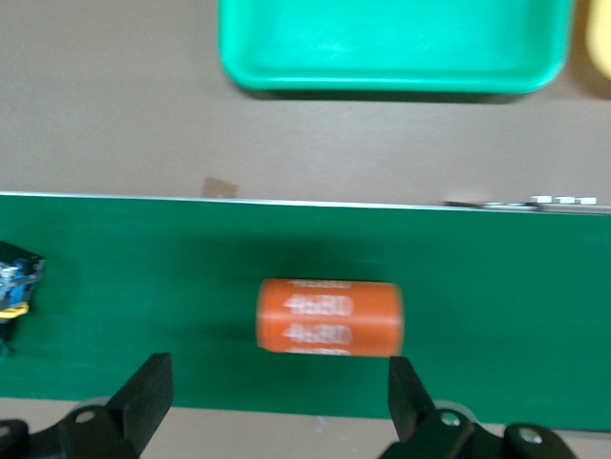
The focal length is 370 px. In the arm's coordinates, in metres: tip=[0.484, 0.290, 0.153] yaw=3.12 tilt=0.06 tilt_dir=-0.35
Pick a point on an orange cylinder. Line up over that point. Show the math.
Orange cylinder: at (336, 317)
Spot straight below the gripper: (290, 337)
Gap right in the picture ≈ 0.025 m
Gap up in the picture ≈ 0.011 m
Picture right, in the arm's axes = (cos(yaw), sin(yaw)) = (cos(3.12), sin(3.12)) = (-1.000, 0.022)
Picture up, in the arm's axes = (-sin(yaw), cos(yaw)) = (-0.022, -1.000)
Move = gap right × picture right + gap up × picture up = 0.025 × (-1.000, 0.022) + 0.011 × (-0.022, -1.000) = (-0.025, -0.010) m
Target = tip + move = (0.484, 0.290) + (-0.025, -0.010) = (0.459, 0.280) m
Length of the move = √((-0.025)² + (-0.010)²) = 0.027 m
Lined up to begin with (within 0.02 m)? 0.027 ≥ 0.02, so no
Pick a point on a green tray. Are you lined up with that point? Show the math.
Green tray: at (406, 45)
Spot straight below the gripper: (290, 337)
Gap right in the picture ≈ 0.084 m
Gap up in the picture ≈ 0.192 m
Picture right, in the arm's axes = (cos(yaw), sin(yaw)) = (cos(3.12), sin(3.12)) = (-1.000, 0.022)
Picture up, in the arm's axes = (-sin(yaw), cos(yaw)) = (-0.022, -1.000)
Move = gap right × picture right + gap up × picture up = 0.084 × (-1.000, 0.022) + 0.192 × (-0.022, -1.000) = (-0.088, -0.190) m
Target = tip + move = (0.484, 0.290) + (-0.088, -0.190) = (0.396, 0.100) m
Length of the move = √((-0.088)² + (-0.190)²) = 0.209 m
Lined up (within 0.02 m)? 0.209 ≥ 0.02, so no
